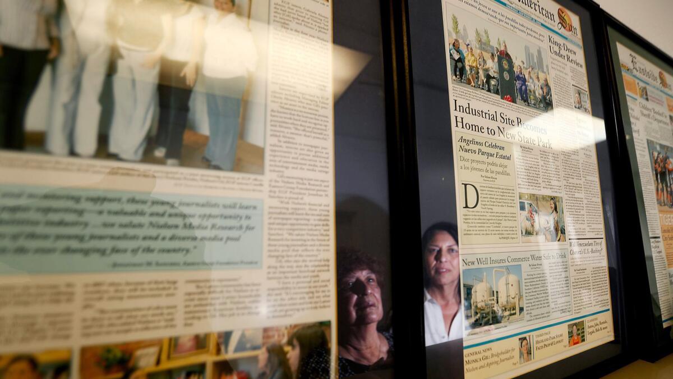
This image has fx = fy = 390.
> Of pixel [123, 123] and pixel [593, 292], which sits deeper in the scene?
pixel [593, 292]
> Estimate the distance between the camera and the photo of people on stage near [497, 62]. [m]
0.605
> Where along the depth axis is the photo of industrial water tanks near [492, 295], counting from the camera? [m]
0.528
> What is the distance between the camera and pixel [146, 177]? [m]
0.356
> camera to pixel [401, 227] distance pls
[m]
0.464
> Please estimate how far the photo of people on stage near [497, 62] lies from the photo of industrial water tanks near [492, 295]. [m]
0.352
